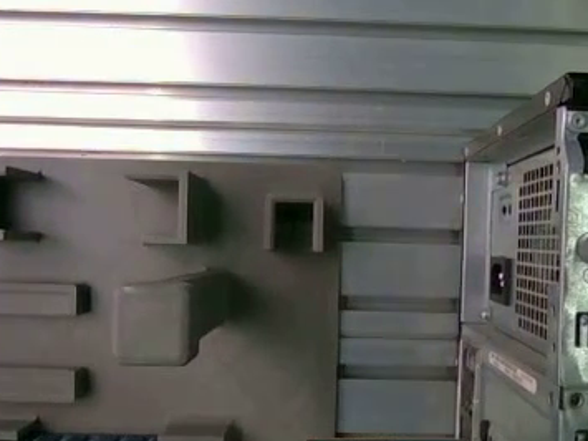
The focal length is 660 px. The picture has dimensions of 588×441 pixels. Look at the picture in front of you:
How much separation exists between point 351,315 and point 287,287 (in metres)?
0.04

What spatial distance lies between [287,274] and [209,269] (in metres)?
0.04

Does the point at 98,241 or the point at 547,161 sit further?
the point at 98,241

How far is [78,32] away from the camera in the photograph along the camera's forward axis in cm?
39.5

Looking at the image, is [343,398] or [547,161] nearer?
[547,161]

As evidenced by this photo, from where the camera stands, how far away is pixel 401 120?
381mm

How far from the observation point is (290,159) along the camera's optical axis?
38.5 cm

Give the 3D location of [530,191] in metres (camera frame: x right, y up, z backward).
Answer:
(0.108, 0.013, -0.291)

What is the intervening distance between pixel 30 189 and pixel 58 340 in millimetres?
88

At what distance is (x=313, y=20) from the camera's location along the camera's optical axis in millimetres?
387

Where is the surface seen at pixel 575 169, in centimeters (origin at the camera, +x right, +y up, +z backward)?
(9.1, 1.6, -20.6)

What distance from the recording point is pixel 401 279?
14.89 inches

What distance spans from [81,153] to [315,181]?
138 mm

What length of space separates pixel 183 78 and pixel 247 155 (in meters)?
0.06

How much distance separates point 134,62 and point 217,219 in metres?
0.10

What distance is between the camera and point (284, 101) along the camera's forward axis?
0.39 m

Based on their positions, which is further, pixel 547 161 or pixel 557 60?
pixel 557 60

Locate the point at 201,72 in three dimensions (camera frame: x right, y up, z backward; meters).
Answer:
(-0.053, 0.086, -0.390)

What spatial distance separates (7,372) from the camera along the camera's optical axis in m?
0.37

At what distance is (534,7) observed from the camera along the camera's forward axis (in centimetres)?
37.9

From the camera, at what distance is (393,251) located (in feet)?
1.24
